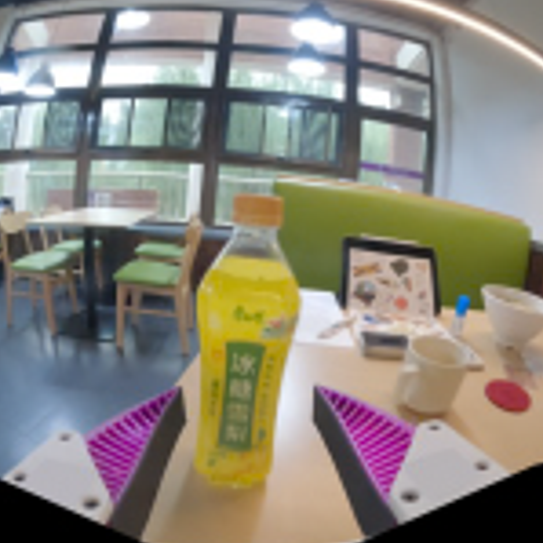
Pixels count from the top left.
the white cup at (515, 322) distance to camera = 0.47 m
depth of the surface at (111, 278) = 2.68 m
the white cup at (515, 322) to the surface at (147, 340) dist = 2.17 m
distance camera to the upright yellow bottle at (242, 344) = 0.18 m
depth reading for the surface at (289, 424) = 0.31 m
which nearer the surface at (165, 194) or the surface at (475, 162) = the surface at (475, 162)
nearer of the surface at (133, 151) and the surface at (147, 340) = the surface at (147, 340)
